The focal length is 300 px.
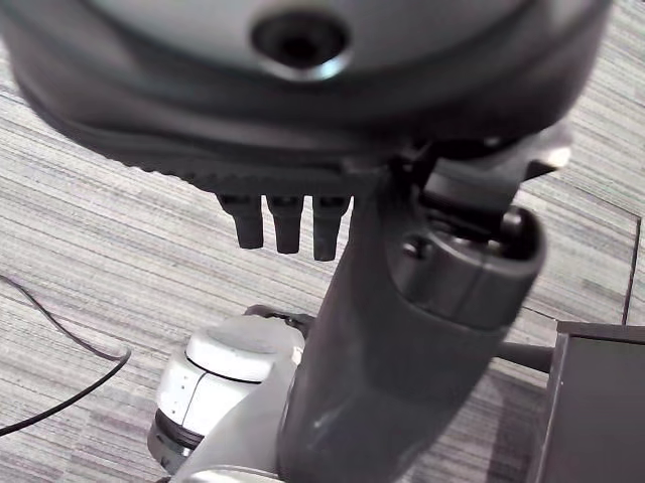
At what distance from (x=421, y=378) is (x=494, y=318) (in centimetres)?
2.2

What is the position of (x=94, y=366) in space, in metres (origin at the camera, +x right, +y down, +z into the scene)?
(-0.405, 0.204, 0.537)

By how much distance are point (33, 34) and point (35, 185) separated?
743mm

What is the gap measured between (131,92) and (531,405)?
0.86 m

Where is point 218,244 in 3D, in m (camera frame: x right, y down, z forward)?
(-0.215, -0.015, 0.618)

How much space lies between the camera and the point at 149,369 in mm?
554

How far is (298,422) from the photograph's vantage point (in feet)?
0.34

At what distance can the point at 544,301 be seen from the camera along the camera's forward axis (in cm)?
69.6

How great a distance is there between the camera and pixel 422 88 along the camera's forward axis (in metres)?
0.04

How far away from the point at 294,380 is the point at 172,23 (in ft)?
0.37

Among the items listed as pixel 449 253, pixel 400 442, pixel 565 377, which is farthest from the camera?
pixel 565 377

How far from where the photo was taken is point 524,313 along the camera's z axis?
68.5 cm

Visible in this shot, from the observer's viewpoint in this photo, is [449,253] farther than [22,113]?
No

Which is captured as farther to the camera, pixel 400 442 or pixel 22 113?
pixel 22 113

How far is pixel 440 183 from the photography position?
49mm

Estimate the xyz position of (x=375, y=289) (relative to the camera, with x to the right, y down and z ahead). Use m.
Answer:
(0.010, 0.008, 0.062)

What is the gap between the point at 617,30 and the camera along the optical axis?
841 mm

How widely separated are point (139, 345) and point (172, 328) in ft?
0.20

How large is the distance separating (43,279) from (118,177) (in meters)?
0.23

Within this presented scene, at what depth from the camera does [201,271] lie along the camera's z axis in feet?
1.98

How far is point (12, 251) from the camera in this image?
543 mm

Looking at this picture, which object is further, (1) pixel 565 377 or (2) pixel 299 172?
(1) pixel 565 377

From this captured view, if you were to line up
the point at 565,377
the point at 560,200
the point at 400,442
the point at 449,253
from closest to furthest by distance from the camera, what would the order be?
the point at 449,253 < the point at 400,442 < the point at 565,377 < the point at 560,200
